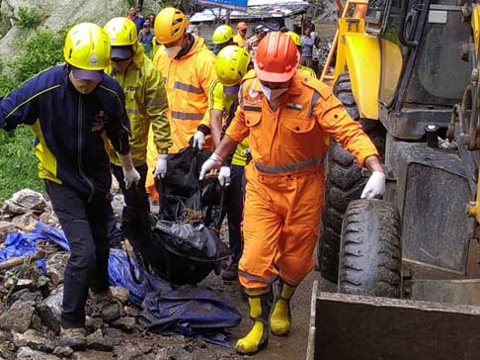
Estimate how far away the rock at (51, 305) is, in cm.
491.0
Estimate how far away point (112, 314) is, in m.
5.070
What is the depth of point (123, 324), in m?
5.055
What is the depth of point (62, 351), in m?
4.516
